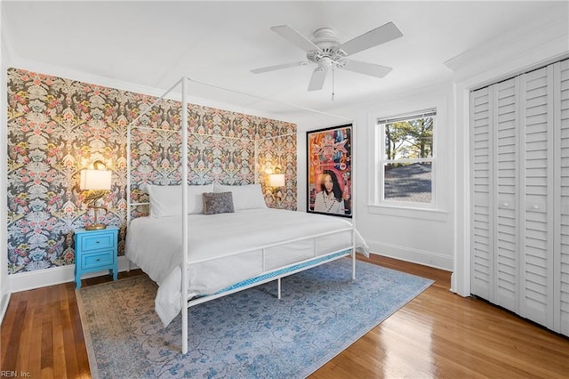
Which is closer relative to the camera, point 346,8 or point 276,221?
point 346,8

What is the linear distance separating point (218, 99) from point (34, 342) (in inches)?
136

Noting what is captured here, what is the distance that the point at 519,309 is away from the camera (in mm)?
2379

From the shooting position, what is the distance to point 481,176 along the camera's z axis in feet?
8.89

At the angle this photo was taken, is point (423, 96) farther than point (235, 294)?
Yes

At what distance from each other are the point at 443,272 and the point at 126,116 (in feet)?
14.5

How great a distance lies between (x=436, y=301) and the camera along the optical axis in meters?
2.73

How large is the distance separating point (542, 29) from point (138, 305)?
13.2ft

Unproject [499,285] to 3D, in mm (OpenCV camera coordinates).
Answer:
(1926, 857, 2557)

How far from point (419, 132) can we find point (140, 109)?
12.5ft

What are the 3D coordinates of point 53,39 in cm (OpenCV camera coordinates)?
(-202, -131, 249)

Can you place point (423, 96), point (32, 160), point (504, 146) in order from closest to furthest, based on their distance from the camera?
point (504, 146), point (32, 160), point (423, 96)

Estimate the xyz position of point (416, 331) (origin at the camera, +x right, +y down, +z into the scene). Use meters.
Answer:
(1.02, 1.09, 2.20)

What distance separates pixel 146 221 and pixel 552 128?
12.5 ft

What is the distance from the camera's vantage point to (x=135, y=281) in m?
3.22

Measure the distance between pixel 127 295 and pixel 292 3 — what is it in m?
2.96

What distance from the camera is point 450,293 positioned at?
291 centimetres

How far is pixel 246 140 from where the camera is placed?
4871 mm

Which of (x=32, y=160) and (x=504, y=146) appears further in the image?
(x=32, y=160)

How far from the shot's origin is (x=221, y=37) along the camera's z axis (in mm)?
2438

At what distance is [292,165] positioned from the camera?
5.57 m

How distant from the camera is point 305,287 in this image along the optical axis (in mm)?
3047

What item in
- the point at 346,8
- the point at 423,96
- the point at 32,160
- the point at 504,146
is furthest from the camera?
the point at 423,96
